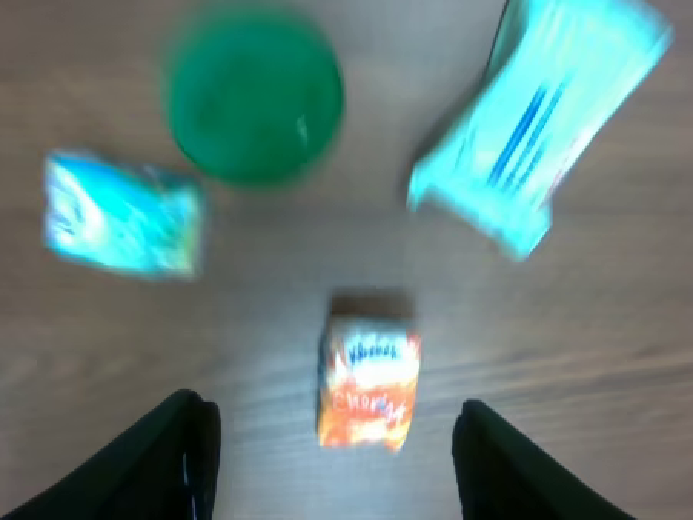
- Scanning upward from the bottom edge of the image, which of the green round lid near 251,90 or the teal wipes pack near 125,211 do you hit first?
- The teal wipes pack
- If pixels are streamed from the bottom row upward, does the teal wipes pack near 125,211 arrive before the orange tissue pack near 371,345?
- No
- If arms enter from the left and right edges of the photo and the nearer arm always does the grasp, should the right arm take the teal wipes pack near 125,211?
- No
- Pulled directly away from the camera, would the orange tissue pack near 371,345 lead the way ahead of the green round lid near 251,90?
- Yes
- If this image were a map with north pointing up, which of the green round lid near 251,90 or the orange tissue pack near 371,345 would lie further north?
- The green round lid
